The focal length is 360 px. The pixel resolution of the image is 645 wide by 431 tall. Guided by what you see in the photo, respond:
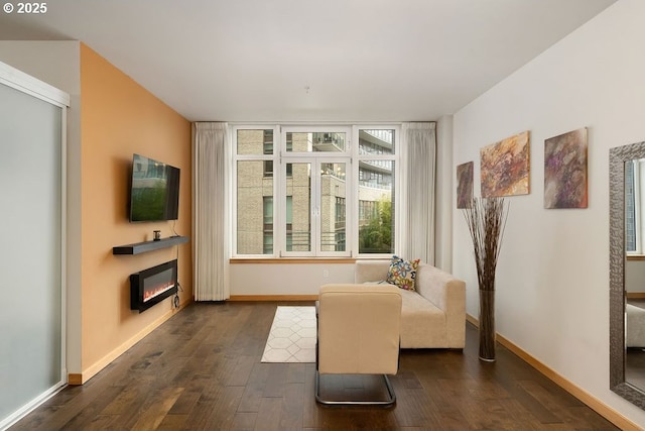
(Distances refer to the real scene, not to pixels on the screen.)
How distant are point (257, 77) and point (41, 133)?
1.94 metres

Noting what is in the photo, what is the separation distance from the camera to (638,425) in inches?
87.2

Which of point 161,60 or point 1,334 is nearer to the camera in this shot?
point 1,334

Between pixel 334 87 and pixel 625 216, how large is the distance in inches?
114

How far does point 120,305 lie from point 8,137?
182cm

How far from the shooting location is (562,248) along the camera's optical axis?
290cm

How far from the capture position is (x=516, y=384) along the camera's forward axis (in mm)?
2912

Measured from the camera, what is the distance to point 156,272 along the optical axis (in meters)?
4.22

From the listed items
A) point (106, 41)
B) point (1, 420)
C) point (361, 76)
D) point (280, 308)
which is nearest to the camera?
point (1, 420)

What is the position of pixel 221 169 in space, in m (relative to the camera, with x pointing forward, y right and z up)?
(5.57, -1.57, 0.72)

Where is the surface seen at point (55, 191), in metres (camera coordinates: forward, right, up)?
(2.85, -2.11, 0.19)

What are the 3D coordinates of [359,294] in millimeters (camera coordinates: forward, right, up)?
(2475, 253, -540)

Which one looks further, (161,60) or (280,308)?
(280,308)

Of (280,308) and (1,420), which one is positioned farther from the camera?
(280,308)

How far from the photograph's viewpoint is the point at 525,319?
3430mm

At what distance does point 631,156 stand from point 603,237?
57 centimetres

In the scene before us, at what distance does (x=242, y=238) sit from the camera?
19.2 ft

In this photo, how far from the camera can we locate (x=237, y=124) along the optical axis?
19.0 ft

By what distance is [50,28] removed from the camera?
2748mm

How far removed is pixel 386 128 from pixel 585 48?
131 inches

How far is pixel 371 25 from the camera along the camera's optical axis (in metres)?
2.71

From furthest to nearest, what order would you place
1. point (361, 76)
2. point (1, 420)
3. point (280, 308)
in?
1. point (280, 308)
2. point (361, 76)
3. point (1, 420)

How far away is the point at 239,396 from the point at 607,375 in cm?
260
